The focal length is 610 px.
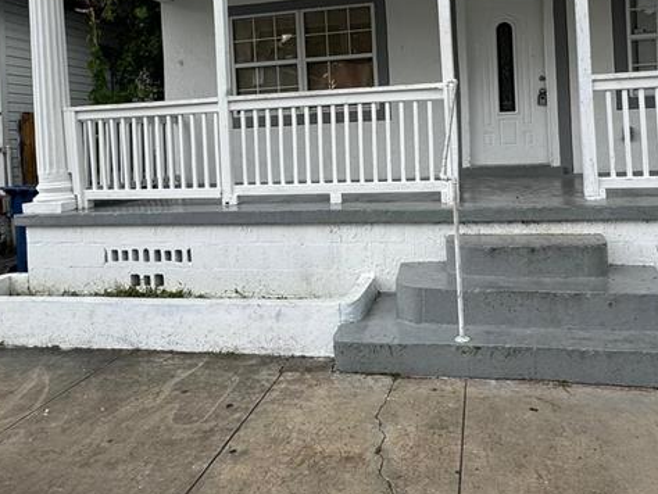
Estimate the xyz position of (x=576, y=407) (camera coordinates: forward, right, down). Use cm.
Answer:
(330, 129, 79)

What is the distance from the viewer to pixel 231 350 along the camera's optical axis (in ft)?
14.3

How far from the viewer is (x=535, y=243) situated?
3.99m

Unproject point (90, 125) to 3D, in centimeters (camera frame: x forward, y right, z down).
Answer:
(550, -213, -113)

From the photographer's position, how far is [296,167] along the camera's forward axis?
4920 millimetres

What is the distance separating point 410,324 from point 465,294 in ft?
1.33

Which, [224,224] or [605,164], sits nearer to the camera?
[224,224]

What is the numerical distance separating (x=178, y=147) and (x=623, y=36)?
4561 mm

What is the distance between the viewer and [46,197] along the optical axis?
541 cm

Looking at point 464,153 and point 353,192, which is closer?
point 353,192

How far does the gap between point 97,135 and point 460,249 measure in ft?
11.3

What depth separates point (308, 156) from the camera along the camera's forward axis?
488 centimetres

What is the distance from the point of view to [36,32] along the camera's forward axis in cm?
540

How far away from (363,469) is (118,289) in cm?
307

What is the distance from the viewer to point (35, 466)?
10.3 feet

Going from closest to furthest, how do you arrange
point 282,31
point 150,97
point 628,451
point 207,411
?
1. point 628,451
2. point 207,411
3. point 282,31
4. point 150,97

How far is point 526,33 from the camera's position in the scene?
6.16m

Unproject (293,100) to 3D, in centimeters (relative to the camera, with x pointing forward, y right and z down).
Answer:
(493, -29, -123)

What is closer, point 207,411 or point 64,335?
point 207,411

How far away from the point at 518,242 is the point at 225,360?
6.84 ft

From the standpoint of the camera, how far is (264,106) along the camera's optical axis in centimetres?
504

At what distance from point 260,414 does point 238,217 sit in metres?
1.77

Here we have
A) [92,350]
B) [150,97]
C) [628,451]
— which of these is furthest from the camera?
[150,97]
